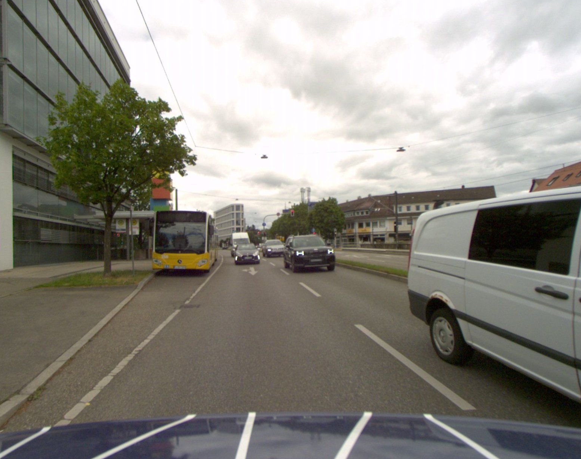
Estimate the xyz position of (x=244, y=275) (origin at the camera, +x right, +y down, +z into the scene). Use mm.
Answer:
(-2318, 2232, 16168)

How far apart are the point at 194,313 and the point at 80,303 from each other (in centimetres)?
335

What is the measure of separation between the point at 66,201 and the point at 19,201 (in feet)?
19.6

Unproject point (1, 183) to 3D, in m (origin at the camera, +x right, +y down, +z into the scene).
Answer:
(-14.22, -2.25, 15.33)

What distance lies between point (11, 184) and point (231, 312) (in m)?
15.9

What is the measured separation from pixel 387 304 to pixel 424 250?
4.46 m

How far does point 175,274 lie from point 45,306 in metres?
8.75

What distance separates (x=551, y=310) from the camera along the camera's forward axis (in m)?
2.79

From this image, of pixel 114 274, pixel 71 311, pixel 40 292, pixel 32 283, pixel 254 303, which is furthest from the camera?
pixel 114 274

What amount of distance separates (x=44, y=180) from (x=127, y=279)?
12.0 metres

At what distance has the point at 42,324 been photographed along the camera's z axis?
637 cm

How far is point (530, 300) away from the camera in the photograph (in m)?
2.98

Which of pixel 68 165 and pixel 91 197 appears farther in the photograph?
pixel 91 197

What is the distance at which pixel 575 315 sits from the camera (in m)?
2.60

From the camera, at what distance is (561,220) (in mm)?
2934

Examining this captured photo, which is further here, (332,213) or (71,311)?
(332,213)

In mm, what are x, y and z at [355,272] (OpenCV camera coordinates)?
(2765, 1912, 15602)

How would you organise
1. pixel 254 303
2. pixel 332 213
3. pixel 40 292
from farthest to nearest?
pixel 332 213 → pixel 40 292 → pixel 254 303

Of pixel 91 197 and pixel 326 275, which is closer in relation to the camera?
pixel 91 197

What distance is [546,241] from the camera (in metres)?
2.96

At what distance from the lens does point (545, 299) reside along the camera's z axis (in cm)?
287

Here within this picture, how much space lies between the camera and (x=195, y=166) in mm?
14417

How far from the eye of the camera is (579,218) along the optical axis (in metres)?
2.96
